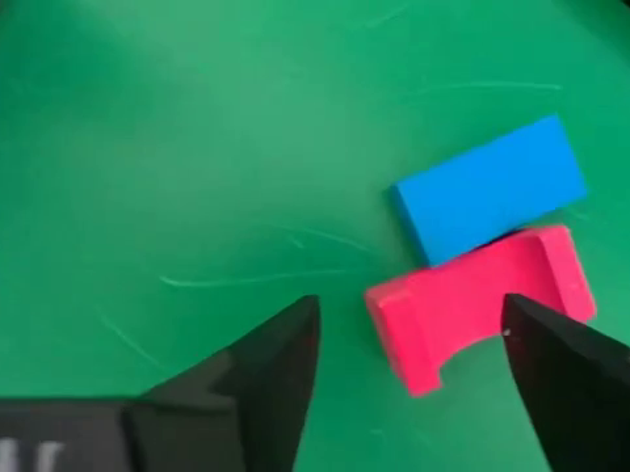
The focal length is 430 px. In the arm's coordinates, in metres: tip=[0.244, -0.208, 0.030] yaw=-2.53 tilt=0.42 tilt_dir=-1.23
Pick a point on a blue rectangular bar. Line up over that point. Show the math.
Blue rectangular bar: at (487, 186)
Where the gripper would land: (401, 305)
Error right in the image ≈ 0.030 m
Error up in the image ≈ 0.036 m
Image right, in the arm's axes = (cos(yaw), sin(yaw)) = (cos(-2.53), sin(-2.53)) = (-0.819, -0.574)
Image up, in the arm's axes = (-sin(yaw), cos(yaw)) = (0.574, -0.819)
Move = error right · image right + error up · image up = 0.030 · (-0.819, -0.574) + 0.036 · (0.574, -0.819) = (-0.004, -0.047) m
Goal = tip + move = (0.244, -0.208) + (-0.004, -0.047) = (0.240, -0.255) m
Distance to move = √((-0.004)² + (-0.047)²) = 0.047 m
Lined up to begin with (within 0.02 m)? 0.047 ≥ 0.02, so no
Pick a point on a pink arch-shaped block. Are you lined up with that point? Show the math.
Pink arch-shaped block: at (478, 304)
Where the gripper would land: (401, 305)
Error right in the image ≈ 0.027 m
Error up in the image ≈ -0.001 m
Image right, in the arm's axes = (cos(yaw), sin(yaw)) = (cos(-2.53), sin(-2.53)) = (-0.819, -0.574)
Image up, in the arm's axes = (-sin(yaw), cos(yaw)) = (0.574, -0.819)
Move = error right · image right + error up · image up = 0.027 · (-0.819, -0.574) + (-0.001) · (0.574, -0.819) = (-0.023, -0.015) m
Goal = tip + move = (0.244, -0.208) + (-0.023, -0.015) = (0.221, -0.223) m
Distance to move = √((-0.023)² + (-0.015)²) = 0.027 m
Lined up (within 0.02 m)? 0.027 ≥ 0.02, so no
